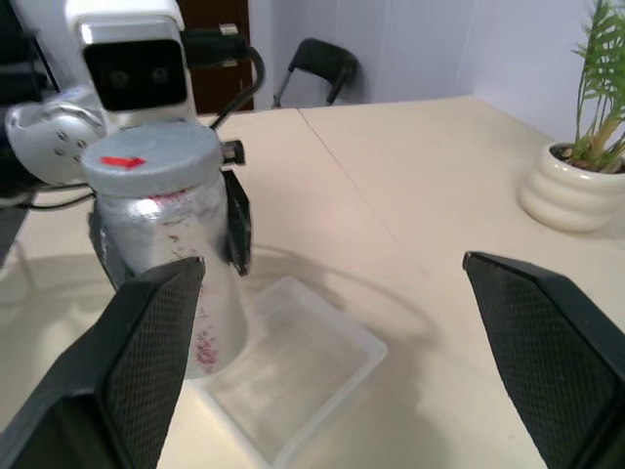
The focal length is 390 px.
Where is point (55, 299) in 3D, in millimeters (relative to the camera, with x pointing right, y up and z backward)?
(-233, -61, -352)

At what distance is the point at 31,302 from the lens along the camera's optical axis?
1.142 feet

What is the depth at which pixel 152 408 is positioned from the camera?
2.72 inches

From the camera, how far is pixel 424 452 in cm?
24.9

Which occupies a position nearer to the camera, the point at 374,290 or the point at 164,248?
the point at 164,248

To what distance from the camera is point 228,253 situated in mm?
173

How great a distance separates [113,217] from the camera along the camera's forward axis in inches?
5.48

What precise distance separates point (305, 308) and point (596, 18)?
1.255 feet

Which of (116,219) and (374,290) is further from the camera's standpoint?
(374,290)

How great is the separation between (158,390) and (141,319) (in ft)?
0.050

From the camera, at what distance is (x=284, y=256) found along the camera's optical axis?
1.324ft

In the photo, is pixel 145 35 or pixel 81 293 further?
pixel 81 293

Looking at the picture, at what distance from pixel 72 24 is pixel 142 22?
28 mm

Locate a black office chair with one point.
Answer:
(318, 68)

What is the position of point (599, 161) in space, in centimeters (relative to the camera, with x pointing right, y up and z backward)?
(33.1, 8.2, -43.2)

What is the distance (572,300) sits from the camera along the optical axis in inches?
2.69

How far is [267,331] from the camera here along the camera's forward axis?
1.072ft

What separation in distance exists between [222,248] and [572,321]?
0.426ft
